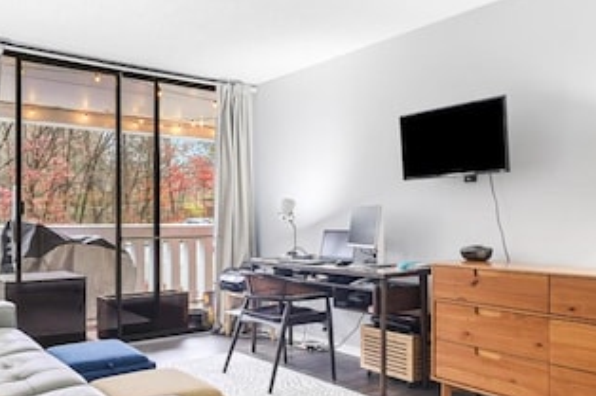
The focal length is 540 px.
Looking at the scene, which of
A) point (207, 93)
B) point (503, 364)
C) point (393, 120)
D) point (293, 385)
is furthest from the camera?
point (207, 93)

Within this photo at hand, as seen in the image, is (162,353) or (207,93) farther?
(207,93)

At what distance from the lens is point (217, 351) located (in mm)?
4210

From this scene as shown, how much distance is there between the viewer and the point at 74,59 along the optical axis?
14.0ft

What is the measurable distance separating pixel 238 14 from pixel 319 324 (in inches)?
101

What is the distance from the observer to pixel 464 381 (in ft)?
9.85

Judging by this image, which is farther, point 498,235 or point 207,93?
point 207,93

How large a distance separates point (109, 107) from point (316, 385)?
2876 mm

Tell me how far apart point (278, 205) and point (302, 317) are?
1.76 m

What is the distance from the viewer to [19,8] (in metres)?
3.29

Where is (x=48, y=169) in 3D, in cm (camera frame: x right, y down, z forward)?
(-204, -23, 417)

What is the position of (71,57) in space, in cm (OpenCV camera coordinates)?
(-186, -113, 425)

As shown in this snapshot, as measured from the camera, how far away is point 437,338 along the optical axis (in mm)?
3136

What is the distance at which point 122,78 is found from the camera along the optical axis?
15.1 ft

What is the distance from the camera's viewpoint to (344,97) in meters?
4.52

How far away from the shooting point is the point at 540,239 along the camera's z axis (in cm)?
330

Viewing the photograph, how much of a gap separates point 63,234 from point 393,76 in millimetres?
2882

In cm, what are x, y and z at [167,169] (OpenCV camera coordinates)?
(-122, -26, 486)

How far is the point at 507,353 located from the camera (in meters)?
2.83

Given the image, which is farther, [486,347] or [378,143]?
[378,143]

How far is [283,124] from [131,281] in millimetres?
2012

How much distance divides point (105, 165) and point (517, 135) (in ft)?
10.3

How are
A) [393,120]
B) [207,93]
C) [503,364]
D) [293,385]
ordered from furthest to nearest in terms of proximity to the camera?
[207,93]
[393,120]
[293,385]
[503,364]
